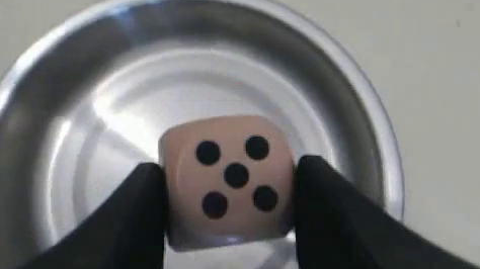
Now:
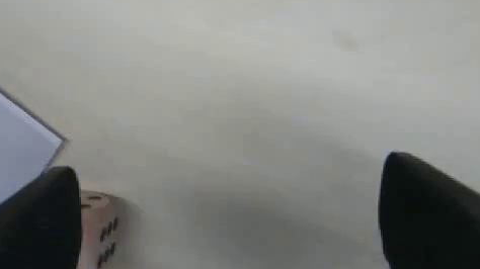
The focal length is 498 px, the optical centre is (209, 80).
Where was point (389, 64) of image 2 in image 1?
out of view
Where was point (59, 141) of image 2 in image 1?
out of view
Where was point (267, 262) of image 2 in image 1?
out of view
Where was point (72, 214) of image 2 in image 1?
on the gripper
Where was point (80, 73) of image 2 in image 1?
out of view
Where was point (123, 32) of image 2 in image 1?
out of view
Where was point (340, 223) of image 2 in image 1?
out of view
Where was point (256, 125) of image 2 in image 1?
out of view
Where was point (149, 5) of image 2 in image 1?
out of view
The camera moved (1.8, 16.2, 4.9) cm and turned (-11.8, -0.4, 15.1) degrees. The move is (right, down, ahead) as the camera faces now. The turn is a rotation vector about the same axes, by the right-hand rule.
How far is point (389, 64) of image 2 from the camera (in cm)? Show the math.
Match in image 1: out of view, so can't triangulate
Depth by eye ≈ 18.6 cm
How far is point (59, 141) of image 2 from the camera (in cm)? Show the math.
Match in image 1: out of view, so can't triangulate
Depth by eye ≈ 20.3 cm
